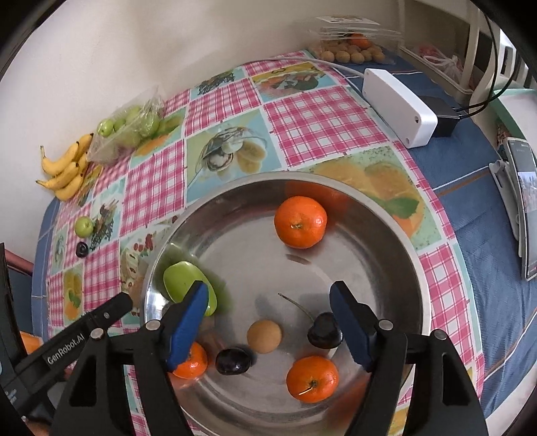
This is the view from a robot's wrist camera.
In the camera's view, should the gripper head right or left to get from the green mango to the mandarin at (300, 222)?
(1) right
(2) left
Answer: (1) right
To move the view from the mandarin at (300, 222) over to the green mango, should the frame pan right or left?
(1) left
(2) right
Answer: (1) left
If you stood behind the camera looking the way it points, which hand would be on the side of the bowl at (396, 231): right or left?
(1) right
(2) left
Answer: (1) right
